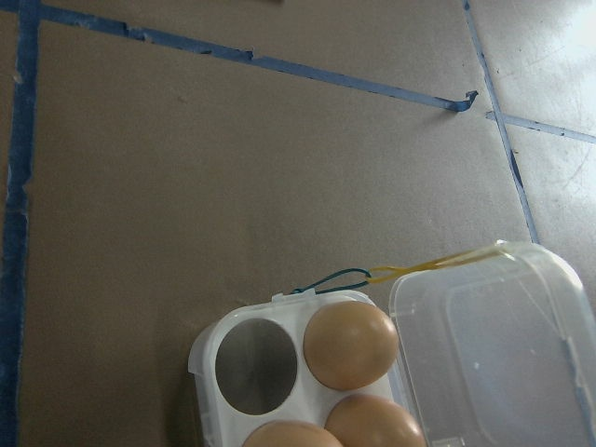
(1) check: width of one of the eggs < 2 cm? True or false?
Solution: false
